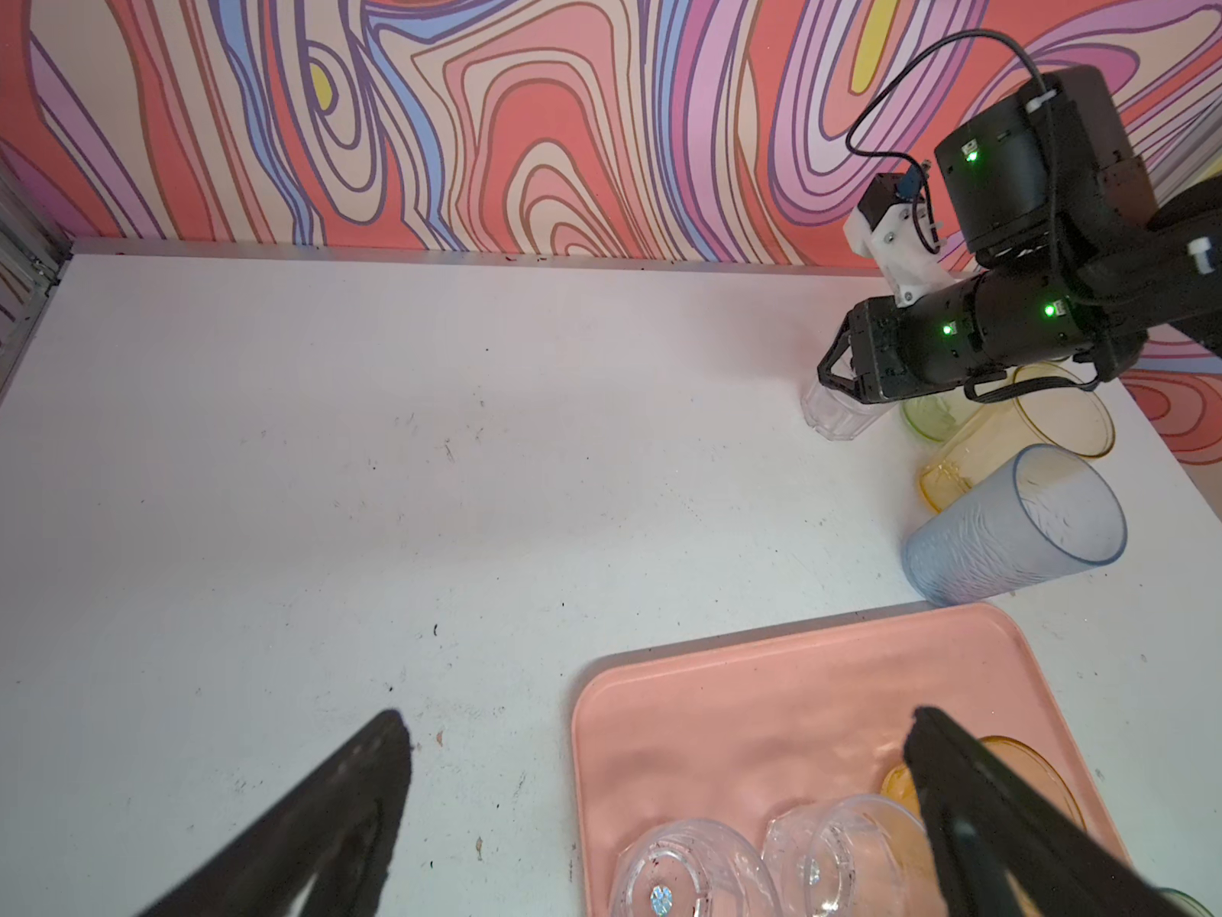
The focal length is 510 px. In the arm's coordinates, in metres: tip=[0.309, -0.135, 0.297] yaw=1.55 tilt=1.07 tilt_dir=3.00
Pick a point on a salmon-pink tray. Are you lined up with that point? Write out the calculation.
Salmon-pink tray: pixel (732, 733)
Spot straight below the gripper: (558, 794)
Offset right in the image ≈ 0.116 m
Offset up in the image ≈ 0.033 m
Image right, in the arm's axes = (cos(yaw), sin(yaw)) = (cos(1.55), sin(1.55)) = (0.021, 1.000)
Image up, in the arm's axes = (-sin(yaw), cos(yaw)) = (-1.000, 0.021)
Move = offset right * image right + offset up * image up = 0.116 * (0.021, 1.000) + 0.033 * (-1.000, 0.021) = (-0.031, 0.117) m
New position = tip + move = (0.309, -0.135) + (-0.031, 0.117) = (0.278, -0.018) m
Length of the move = sqrt((-0.031)^2 + 0.117^2) = 0.121 m
Lined up (within 0.02 m)? 0.121 >= 0.02, so no
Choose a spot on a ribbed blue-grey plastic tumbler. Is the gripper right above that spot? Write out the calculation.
Ribbed blue-grey plastic tumbler: pixel (1013, 542)
Spot straight below the gripper: (558, 794)
Offset right in the image ≈ 0.283 m
Offset up in the image ≈ 0.133 m
Image right, in the arm's axes = (cos(yaw), sin(yaw)) = (cos(1.55), sin(1.55)) = (0.021, 1.000)
Image up, in the arm's axes = (-sin(yaw), cos(yaw)) = (-1.000, 0.021)
Move = offset right * image right + offset up * image up = 0.283 * (0.021, 1.000) + 0.133 * (-1.000, 0.021) = (-0.127, 0.286) m
New position = tip + move = (0.309, -0.135) + (-0.127, 0.286) = (0.182, 0.151) m
Length of the move = sqrt((-0.127)^2 + 0.286^2) = 0.313 m
Lined up (within 0.02 m)? 0.313 >= 0.02, so no
